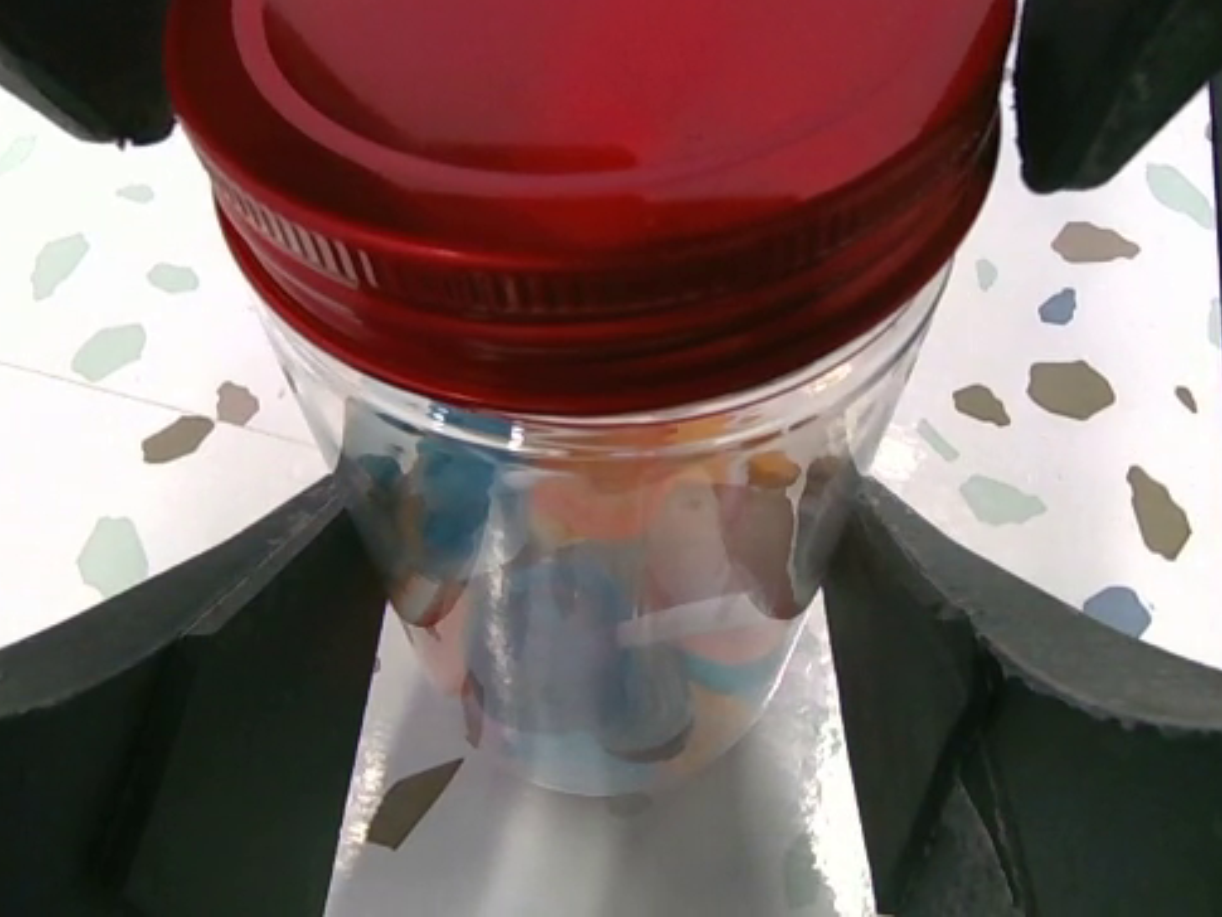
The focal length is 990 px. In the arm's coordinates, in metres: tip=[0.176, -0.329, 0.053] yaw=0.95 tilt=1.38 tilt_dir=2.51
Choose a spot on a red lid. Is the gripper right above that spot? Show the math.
Red lid: at (585, 74)
Where the gripper would land: (607, 482)
Offset right in the picture ≈ 0.000 m
Offset up in the picture ≈ -0.007 m, after correcting for the viewing angle (in raw pixels, the point is above the landing spot)
Picture right, in the arm's axes = (cos(yaw), sin(yaw)) = (cos(0.95), sin(0.95)) = (0.582, 0.813)
Picture up, in the arm's axes = (-sin(yaw), cos(yaw)) = (-0.813, 0.582)
Move = offset right × picture right + offset up × picture up = 0.000 × (0.582, 0.813) + (-0.007) × (-0.813, 0.582) = (0.006, -0.004) m
New position = tip + move = (0.176, -0.329) + (0.006, -0.004) = (0.182, -0.333) m
Distance to move = √(0.006² + (-0.004)²) = 0.007 m
Lined up (within 0.02 m)? 0.007 < 0.02, so yes
